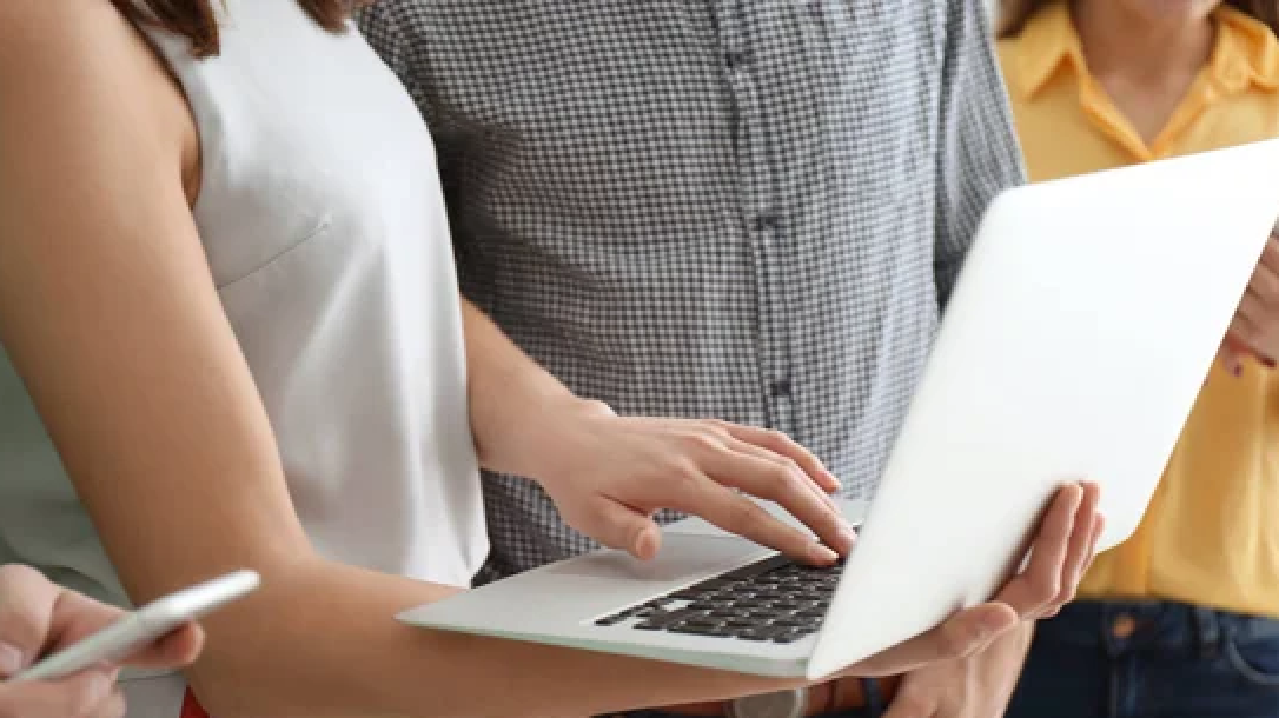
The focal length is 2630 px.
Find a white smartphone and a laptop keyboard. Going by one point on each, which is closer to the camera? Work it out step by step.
White smartphone: pixel (144, 627), depth: about 95.2 cm
Laptop keyboard: pixel (743, 603), depth: about 120.7 cm
Compare the depths: 95.2 < 120.7
Answer: white smartphone
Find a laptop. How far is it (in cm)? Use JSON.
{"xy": [973, 434], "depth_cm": 111.1}
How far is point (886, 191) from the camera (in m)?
1.676
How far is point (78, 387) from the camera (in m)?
1.153
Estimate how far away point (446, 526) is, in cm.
140.3
